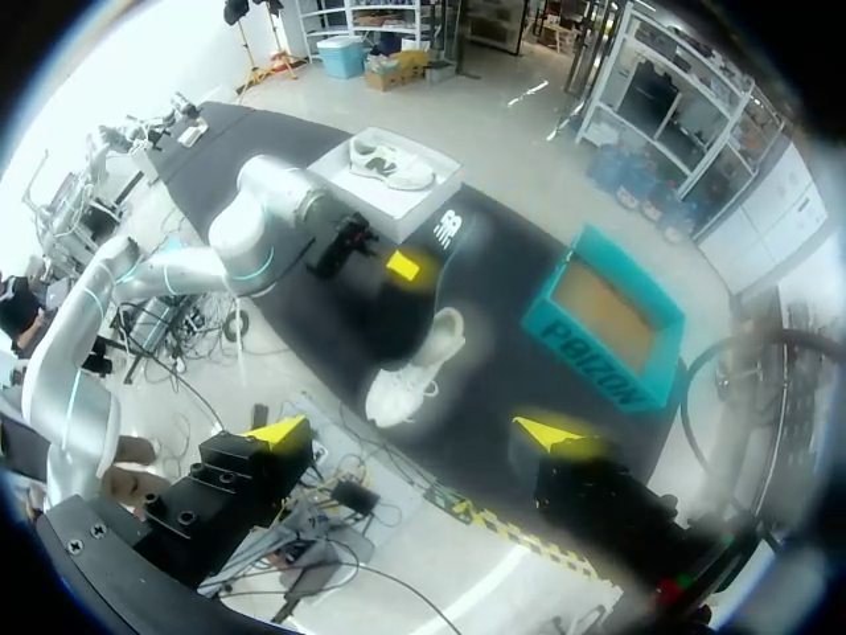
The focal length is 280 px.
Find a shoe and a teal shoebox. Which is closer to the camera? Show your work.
Shoe: at (398, 393), depth ≈ 52.7 cm
Teal shoebox: at (600, 314), depth ≈ 64.9 cm
Compare the depths: 52.7 < 64.9
Closer to the camera: shoe
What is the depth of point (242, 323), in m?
1.469
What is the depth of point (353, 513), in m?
1.029
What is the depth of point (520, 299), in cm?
67.0
